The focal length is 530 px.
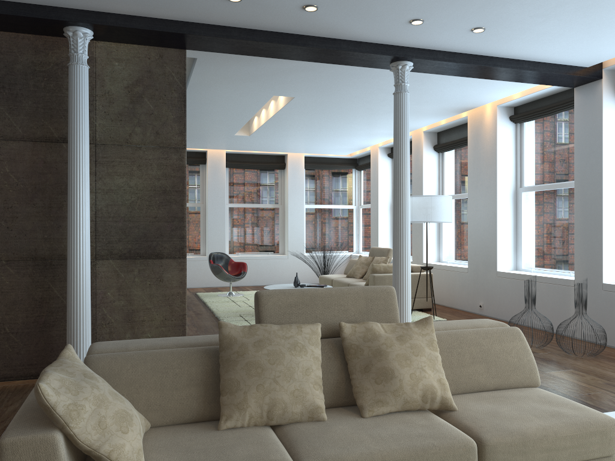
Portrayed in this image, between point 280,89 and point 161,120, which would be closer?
point 161,120

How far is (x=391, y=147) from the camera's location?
36.9 feet

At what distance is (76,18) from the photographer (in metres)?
4.19

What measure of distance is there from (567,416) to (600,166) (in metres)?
4.17

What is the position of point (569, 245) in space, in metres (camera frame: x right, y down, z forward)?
(3.27, 0.18, 6.65)

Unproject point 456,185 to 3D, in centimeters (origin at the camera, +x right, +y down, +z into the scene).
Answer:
(254, -77, 908)

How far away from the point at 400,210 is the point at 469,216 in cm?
330

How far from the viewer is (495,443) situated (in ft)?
7.38

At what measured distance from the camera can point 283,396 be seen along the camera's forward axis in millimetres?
2365

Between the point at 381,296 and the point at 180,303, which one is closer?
the point at 381,296

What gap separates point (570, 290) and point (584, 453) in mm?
4241

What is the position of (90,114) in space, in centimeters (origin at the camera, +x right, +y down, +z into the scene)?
(-188, -101, 462)

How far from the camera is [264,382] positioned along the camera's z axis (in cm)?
236

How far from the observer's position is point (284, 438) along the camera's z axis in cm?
225

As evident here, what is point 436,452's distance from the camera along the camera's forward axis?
2.16 m

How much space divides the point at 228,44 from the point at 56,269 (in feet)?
8.04

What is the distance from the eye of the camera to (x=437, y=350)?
8.92ft

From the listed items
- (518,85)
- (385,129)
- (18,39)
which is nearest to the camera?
(18,39)

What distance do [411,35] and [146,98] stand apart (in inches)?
96.1

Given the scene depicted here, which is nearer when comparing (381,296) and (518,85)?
(381,296)

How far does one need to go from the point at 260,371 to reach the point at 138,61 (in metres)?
3.43

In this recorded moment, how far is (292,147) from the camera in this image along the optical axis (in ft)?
36.7

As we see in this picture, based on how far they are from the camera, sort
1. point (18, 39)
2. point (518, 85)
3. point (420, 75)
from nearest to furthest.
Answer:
point (18, 39)
point (420, 75)
point (518, 85)
